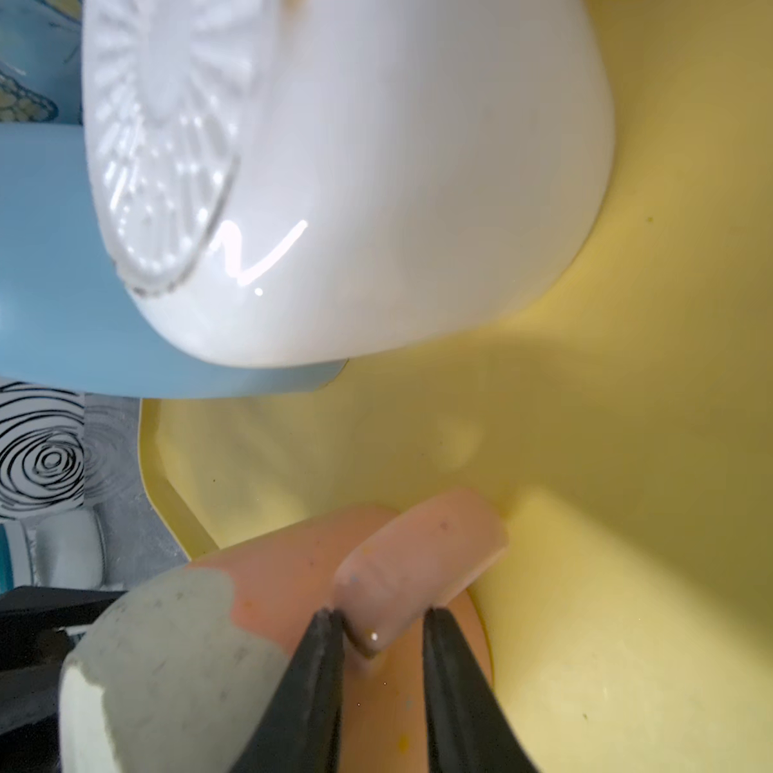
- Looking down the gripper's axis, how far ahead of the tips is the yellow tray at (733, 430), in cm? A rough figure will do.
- around 1 centimeter
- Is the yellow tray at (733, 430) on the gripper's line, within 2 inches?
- no
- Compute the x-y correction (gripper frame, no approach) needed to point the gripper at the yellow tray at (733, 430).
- right 2.8 inches and up 1.6 inches
